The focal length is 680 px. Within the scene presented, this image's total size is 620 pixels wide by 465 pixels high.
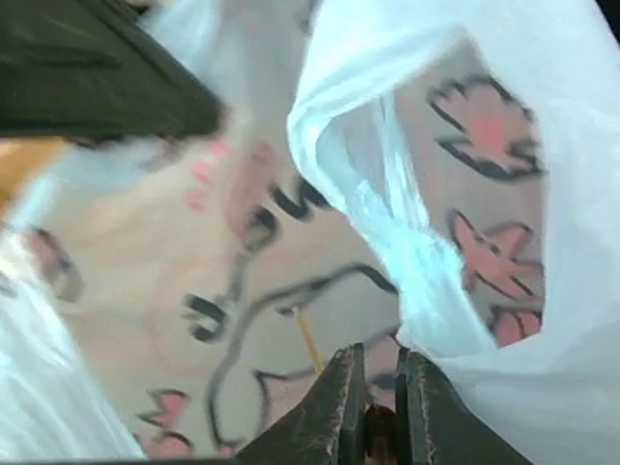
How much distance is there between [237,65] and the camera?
231 millimetres

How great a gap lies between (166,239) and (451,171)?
108mm

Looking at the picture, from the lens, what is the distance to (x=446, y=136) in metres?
0.250

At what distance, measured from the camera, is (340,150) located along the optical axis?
180mm

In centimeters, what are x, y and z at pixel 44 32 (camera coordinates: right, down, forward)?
(-7.7, -5.9, 21.8)

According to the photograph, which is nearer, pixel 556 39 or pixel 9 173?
pixel 556 39

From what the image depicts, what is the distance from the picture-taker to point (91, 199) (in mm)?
221

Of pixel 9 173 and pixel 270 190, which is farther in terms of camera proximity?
pixel 9 173

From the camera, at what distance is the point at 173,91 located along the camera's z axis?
0.750ft

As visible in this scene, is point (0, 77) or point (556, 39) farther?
point (0, 77)

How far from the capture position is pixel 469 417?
0.331 feet

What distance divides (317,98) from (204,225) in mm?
97

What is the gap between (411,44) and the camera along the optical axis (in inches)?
6.29

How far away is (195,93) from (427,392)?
147 millimetres

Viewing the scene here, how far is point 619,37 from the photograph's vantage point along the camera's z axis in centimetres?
37.0

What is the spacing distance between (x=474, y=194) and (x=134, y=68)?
13.0 centimetres

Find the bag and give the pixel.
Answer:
[504,187]

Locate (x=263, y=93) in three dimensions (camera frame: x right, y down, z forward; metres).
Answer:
(-0.015, -0.046, 0.237)
